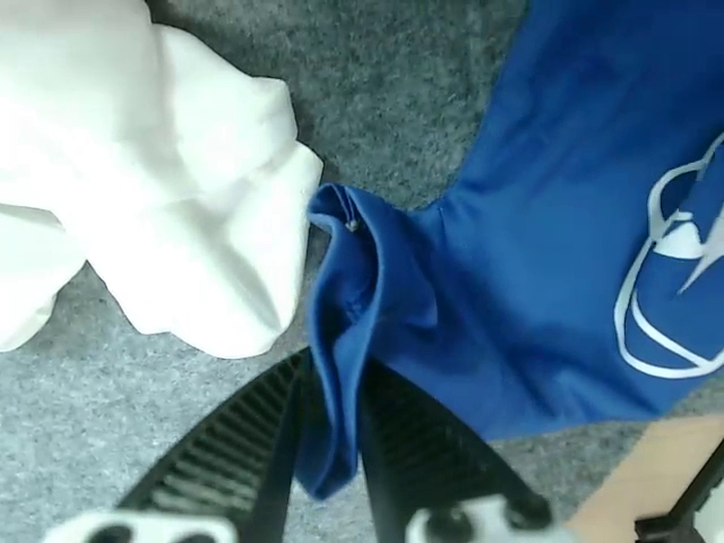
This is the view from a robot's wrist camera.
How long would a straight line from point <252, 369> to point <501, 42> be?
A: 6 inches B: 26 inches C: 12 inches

A

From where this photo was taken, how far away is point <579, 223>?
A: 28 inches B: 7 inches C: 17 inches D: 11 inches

B

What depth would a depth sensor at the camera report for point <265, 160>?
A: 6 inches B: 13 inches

A

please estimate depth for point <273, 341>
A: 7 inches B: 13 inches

A

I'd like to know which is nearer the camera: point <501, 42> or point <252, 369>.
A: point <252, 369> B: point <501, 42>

B

